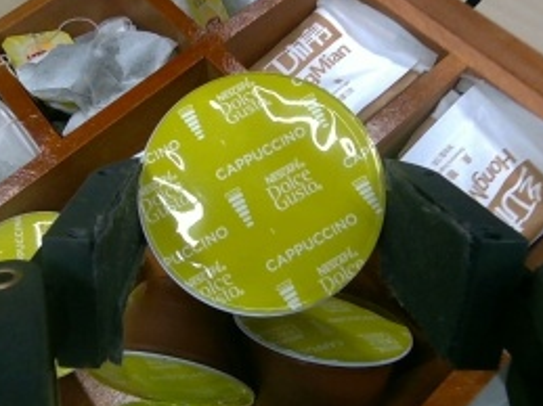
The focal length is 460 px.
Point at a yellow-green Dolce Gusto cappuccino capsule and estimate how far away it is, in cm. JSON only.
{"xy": [261, 178], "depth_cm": 8.4}
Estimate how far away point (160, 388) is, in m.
0.122
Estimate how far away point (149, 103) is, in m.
0.159
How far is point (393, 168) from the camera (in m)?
0.089
